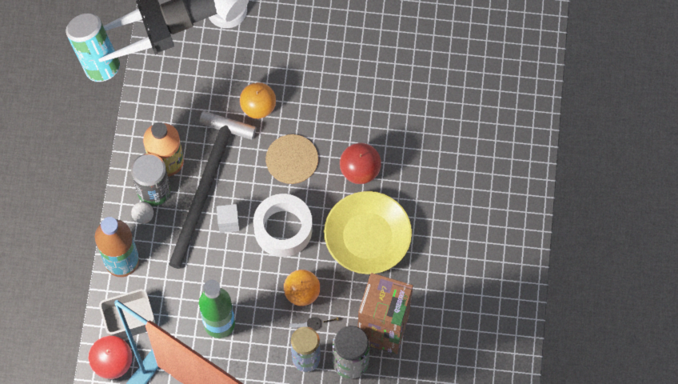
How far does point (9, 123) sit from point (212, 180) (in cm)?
104.2

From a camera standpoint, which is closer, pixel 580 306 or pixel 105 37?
pixel 105 37

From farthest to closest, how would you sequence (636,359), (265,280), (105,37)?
1. (636,359)
2. (265,280)
3. (105,37)

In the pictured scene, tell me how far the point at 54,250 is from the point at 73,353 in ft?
0.84

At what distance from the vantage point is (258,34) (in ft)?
12.09

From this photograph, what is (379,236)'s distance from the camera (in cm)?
353.2

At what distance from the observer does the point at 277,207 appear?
138.93 inches

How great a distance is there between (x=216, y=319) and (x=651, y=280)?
1.35m

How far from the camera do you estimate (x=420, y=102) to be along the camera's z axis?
3634 mm

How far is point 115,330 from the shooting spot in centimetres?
346.7

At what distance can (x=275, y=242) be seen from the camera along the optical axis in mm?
3481

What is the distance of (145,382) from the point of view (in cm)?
342.4

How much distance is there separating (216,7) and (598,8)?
1.51 meters

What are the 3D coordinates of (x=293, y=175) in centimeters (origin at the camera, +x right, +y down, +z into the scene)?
(-9.0, -3.2, 357.5)

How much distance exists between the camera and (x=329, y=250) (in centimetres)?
350.1

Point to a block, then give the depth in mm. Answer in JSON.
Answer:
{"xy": [228, 218], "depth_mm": 3492}

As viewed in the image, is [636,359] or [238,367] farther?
[636,359]

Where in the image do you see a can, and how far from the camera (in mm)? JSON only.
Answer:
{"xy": [92, 46], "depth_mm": 3273}

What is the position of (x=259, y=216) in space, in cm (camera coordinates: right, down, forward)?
(-15.3, 4.7, 349.9)
